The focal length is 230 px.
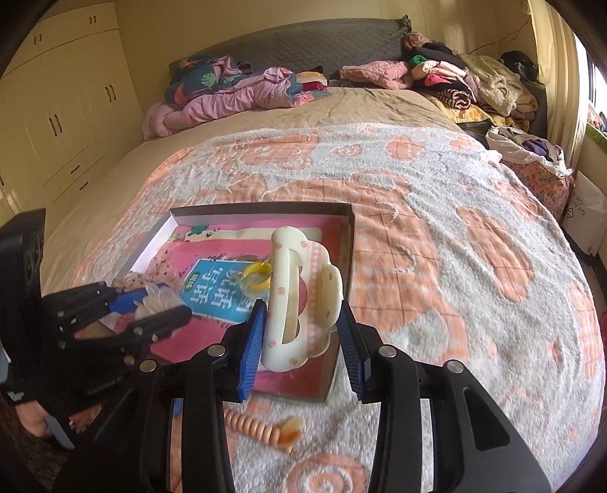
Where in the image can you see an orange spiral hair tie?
(262,429)

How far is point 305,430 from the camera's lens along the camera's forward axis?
146mm

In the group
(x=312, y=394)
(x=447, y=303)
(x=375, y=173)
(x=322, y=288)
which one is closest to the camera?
(x=322, y=288)

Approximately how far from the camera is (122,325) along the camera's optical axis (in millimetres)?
206

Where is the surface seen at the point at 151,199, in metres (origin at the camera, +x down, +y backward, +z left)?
(-0.124, -0.490, 0.378)

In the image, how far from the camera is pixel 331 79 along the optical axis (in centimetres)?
143.5

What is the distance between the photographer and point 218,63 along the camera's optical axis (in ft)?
3.54

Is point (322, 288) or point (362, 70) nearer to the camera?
point (322, 288)

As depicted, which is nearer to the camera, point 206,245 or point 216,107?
point 206,245

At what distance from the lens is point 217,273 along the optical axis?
278 mm

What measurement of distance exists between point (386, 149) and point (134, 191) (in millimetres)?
740

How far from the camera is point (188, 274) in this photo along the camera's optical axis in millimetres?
281

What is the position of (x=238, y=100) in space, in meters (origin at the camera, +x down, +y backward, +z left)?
(-0.803, -1.042, 0.340)

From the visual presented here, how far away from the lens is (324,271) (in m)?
0.12

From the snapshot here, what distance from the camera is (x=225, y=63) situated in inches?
42.49

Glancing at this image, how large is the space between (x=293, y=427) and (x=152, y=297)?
156 millimetres

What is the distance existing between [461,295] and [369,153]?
371 mm

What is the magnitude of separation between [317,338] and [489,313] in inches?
8.07
